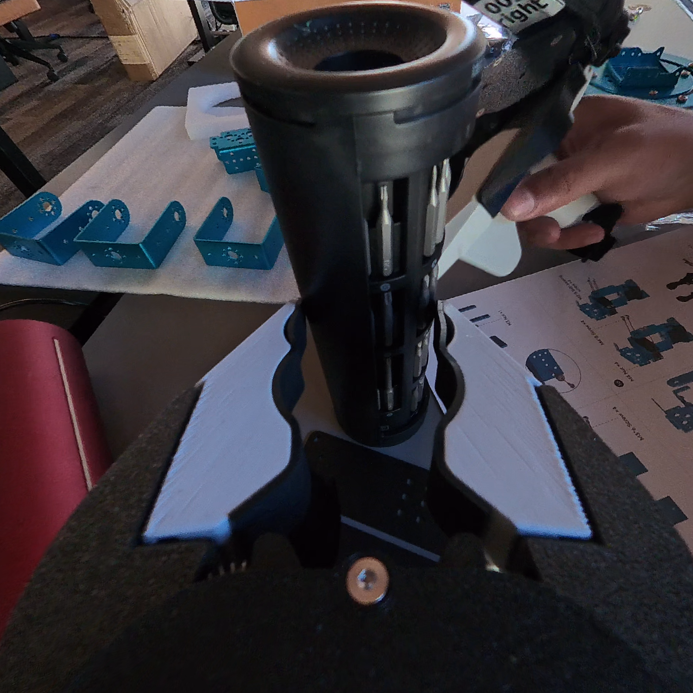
* **nearer to lens (the bit holder at 357,192 / pixel 355,481):** The bit holder at 357,192
* **spatial distance pixel 41,125 to the bit holder at 357,192:** 309.0 centimetres
* **estimated depth of pixel 41,125:** 229.6 centimetres
